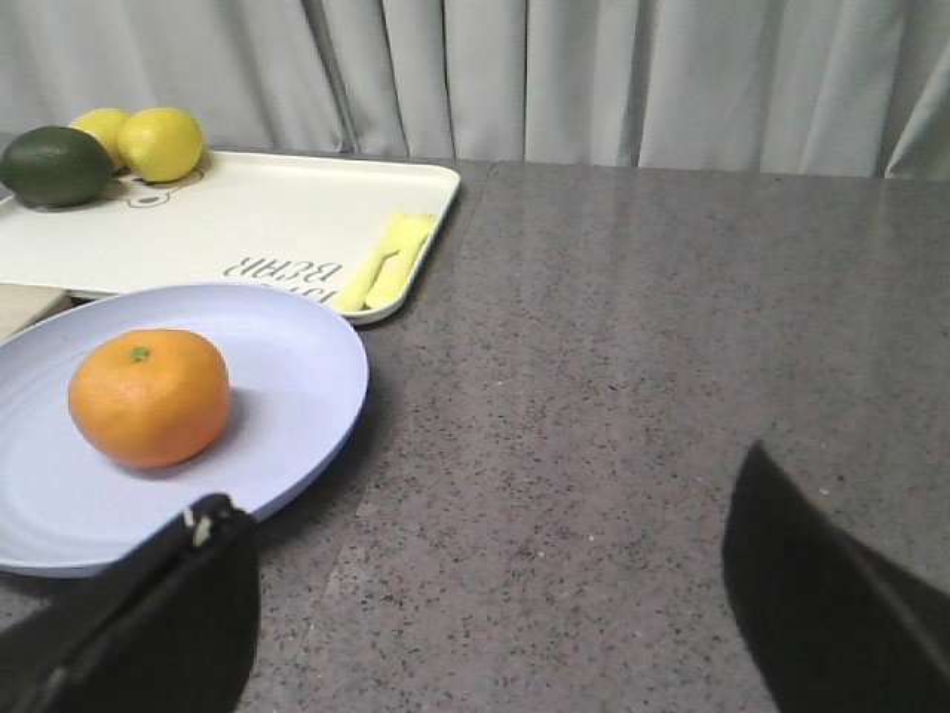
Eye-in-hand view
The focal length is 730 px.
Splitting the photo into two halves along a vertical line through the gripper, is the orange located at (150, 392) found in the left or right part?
left
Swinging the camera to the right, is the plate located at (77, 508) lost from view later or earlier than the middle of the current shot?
earlier
